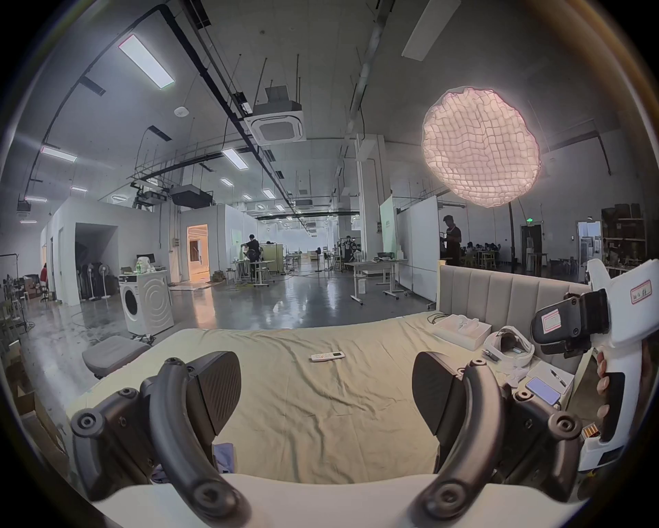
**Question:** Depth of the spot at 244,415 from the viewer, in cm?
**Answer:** The range from the camera to the spot at 244,415 is 46.6cm.

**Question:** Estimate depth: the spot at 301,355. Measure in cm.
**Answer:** In camera coordinates, the spot at 301,355 has a depth of 89.3cm.

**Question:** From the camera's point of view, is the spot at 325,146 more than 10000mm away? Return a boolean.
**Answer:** False

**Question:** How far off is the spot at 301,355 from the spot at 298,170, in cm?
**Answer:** The real-world distance between the spot at 298,170 and the spot at 301,355 is approximately 784.5cm.

